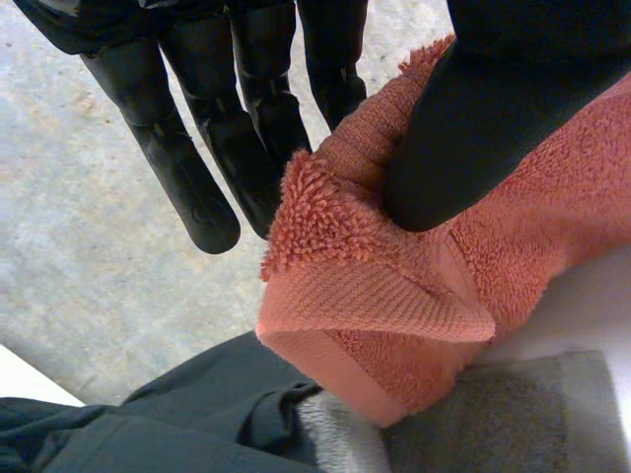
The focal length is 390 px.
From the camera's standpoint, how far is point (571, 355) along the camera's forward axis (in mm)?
190

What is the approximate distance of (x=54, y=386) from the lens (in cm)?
53.9

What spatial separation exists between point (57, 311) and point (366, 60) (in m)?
0.604

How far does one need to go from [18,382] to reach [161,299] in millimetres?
205

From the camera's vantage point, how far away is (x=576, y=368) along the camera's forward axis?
0.183 m

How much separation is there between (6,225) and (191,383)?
1.480 feet

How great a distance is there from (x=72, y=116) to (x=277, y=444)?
1.826 feet

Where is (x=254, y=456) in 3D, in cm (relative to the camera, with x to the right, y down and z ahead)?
(-2.1, 7.5, 13.3)

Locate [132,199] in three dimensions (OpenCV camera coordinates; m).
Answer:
(-0.267, -0.059, 0.560)

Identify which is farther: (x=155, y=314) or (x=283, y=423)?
(x=155, y=314)

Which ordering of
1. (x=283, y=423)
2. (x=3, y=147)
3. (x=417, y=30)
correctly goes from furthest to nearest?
1. (x=417, y=30)
2. (x=3, y=147)
3. (x=283, y=423)

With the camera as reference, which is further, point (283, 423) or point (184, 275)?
point (184, 275)

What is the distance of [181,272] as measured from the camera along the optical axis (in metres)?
0.586

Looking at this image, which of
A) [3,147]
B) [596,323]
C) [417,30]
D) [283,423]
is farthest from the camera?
[417,30]

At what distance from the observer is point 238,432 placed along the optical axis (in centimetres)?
15.3

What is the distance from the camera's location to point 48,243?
0.539 metres

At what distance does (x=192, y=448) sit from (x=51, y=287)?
1.712 feet

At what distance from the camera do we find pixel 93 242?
0.553 meters

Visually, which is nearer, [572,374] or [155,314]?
[572,374]

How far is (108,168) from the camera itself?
0.549 metres

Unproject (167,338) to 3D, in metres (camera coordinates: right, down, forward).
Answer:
(-0.228, 0.151, 0.589)

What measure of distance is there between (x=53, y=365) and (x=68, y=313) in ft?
0.256

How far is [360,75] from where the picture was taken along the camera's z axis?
0.625 metres
